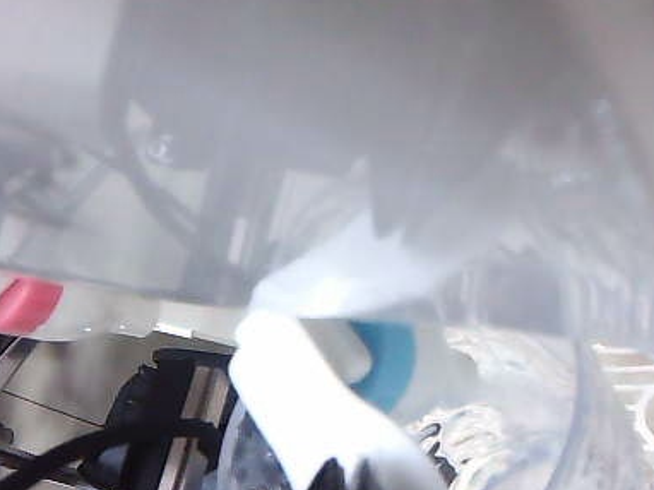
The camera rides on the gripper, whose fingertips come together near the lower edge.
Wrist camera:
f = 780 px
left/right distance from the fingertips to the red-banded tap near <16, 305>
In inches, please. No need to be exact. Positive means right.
-3
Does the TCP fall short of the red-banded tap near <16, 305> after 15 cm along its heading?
Nope.
